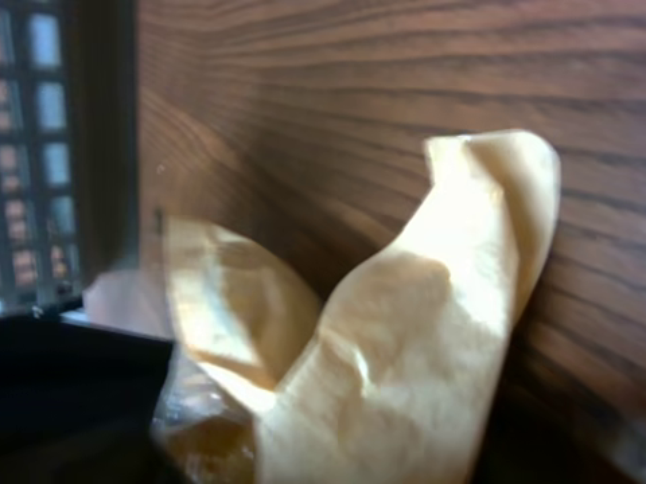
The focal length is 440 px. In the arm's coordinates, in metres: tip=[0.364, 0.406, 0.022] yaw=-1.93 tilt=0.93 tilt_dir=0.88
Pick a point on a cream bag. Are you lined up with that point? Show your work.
Cream bag: pixel (360, 378)
Where the gripper would land if lowered straight down: (422, 363)
Error right in the image ≈ 0.017 m, ignoring height (the point only appears left of the landing spot because of the viewpoint)
Error up in the image ≈ 0.014 m, ignoring height (the point only appears below the landing spot because of the viewpoint)
Image right, in the arm's axes = (cos(yaw), sin(yaw)) = (cos(-1.93), sin(-1.93)) = (-0.352, -0.936)
Image up, in the arm's axes = (-sin(yaw), cos(yaw)) = (0.936, -0.352)
Move = error right · image right + error up · image up = 0.017 · (-0.352, -0.936) + 0.014 · (0.936, -0.352) = (0.007, -0.021) m
Goal = tip + move = (0.364, 0.406) + (0.007, -0.021) = (0.371, 0.385) m
Distance to move = √(0.007² + (-0.021)²) = 0.022 m
Lined up (within 0.02 m)? 0.022 ≥ 0.02, so no
